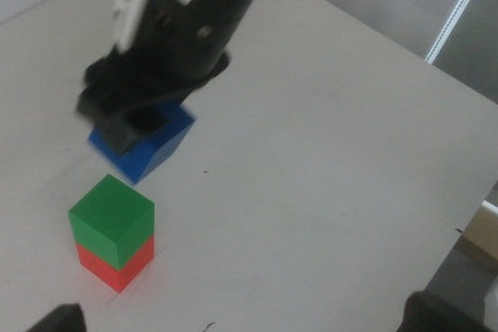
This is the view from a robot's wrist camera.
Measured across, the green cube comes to 2.6 in.
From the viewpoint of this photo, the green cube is 16.4 in away.
